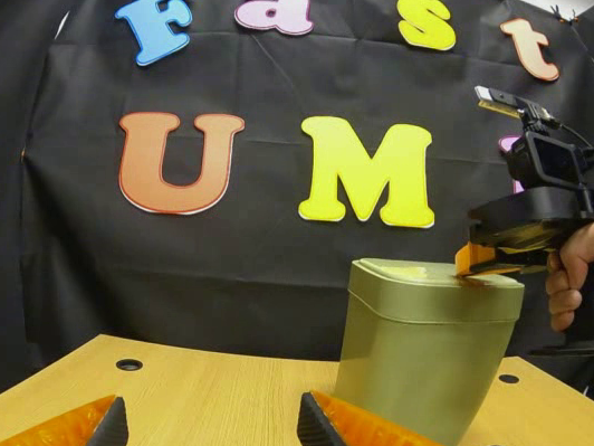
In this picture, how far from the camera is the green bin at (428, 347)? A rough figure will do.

Maybe 32 cm.

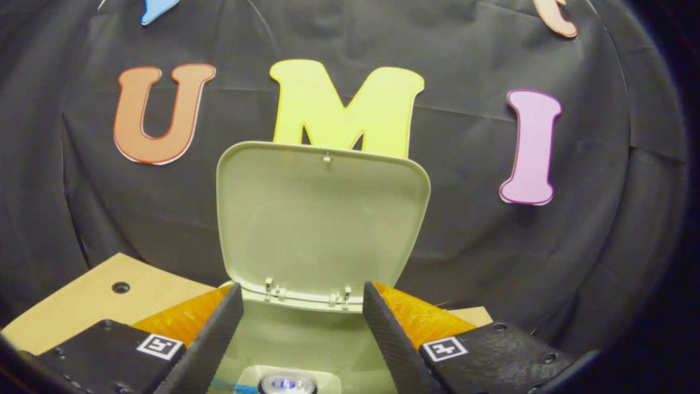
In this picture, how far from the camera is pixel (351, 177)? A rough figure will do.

Maybe 20 cm.

